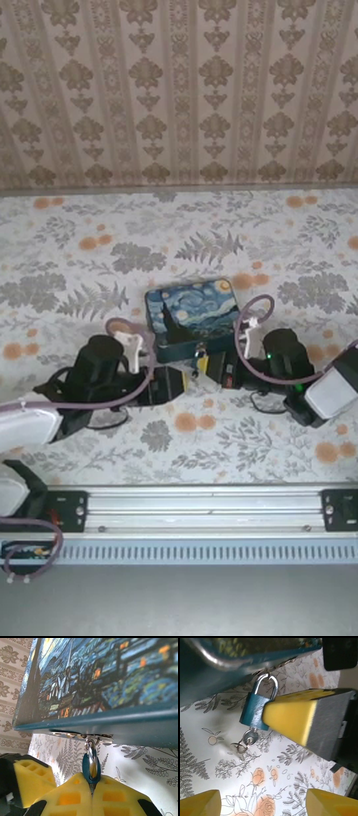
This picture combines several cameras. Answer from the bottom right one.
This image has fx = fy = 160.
Along the camera's viewing axis, the padlock at pixel (253, 709) is 5 inches out.
Along the camera's viewing axis, the key at pixel (249, 737) is 5 inches out.
